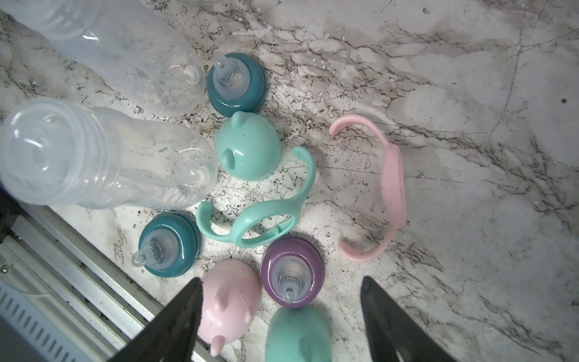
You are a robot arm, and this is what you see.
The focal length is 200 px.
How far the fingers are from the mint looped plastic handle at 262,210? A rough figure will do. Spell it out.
eight centimetres
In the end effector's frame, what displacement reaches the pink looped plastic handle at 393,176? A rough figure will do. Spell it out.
nine centimetres to the right, two centimetres up, eight centimetres forward
